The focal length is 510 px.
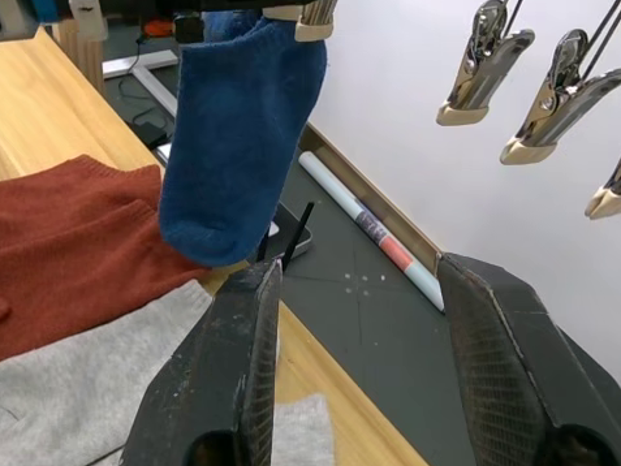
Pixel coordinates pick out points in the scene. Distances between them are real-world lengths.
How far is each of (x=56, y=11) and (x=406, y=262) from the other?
111.7 cm

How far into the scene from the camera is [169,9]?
209mm

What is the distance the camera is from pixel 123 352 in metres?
0.324

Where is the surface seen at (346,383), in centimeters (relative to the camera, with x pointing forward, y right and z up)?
(35.3, 2.5, -10.3)

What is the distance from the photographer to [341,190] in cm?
137.3

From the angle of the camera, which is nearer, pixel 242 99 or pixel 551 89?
pixel 551 89

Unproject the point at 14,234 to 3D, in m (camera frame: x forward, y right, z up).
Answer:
(0.368, -0.213, -0.001)

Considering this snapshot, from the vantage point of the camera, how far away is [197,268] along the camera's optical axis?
379 millimetres

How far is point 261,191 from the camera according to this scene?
355 mm

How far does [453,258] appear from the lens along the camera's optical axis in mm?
98

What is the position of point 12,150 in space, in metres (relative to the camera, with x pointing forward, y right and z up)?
(0.447, -0.264, 0.073)

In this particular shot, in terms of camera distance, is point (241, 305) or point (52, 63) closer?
point (241, 305)

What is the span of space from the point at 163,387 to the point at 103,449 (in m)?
0.253

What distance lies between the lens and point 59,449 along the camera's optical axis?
28.0cm

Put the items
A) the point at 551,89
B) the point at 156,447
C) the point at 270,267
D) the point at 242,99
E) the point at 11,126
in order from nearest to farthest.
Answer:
the point at 156,447
the point at 270,267
the point at 551,89
the point at 242,99
the point at 11,126

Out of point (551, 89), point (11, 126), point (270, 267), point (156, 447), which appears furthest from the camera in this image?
point (11, 126)

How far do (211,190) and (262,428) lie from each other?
286 millimetres

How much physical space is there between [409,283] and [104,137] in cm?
95.4

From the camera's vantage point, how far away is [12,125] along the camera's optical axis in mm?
470

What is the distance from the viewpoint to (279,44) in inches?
11.71

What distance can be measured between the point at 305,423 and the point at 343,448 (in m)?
0.029
